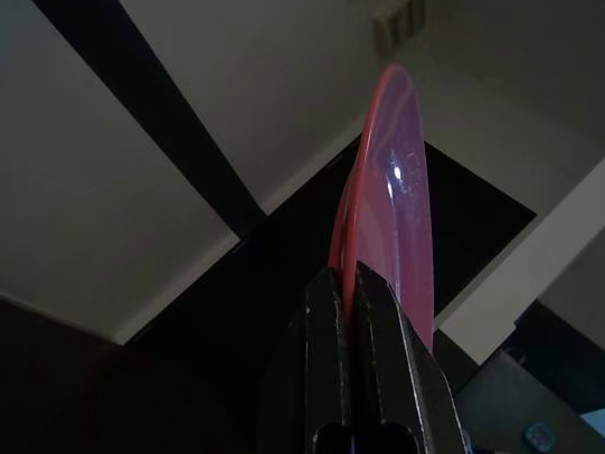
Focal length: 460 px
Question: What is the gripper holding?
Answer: a pink plate

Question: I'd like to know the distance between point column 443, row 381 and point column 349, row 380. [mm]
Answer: 16 mm.

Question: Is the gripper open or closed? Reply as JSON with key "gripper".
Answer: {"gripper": "closed"}

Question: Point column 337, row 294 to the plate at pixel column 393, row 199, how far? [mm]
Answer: 139 mm.

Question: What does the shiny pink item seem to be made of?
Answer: smooth plastic

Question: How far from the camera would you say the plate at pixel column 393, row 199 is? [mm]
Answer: 223 mm.

